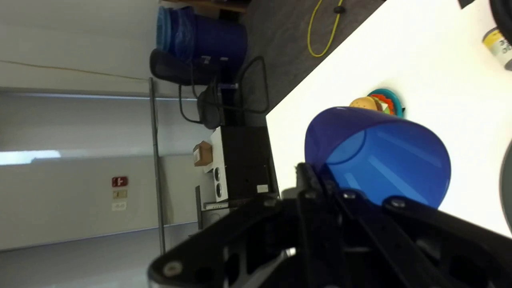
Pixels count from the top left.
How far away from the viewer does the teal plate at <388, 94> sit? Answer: Roughly 20.1 inches.
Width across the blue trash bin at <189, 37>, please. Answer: Roughly 16.5 inches.
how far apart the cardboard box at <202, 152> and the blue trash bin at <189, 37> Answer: Roughly 38.6 inches.
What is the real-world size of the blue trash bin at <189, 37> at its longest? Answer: Roughly 33.0 inches.
